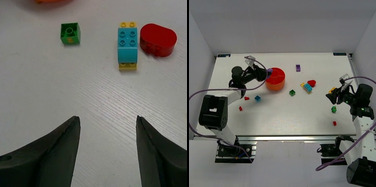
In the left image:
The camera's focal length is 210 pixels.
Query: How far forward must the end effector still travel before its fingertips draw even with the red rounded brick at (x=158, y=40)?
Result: 0.215 m.
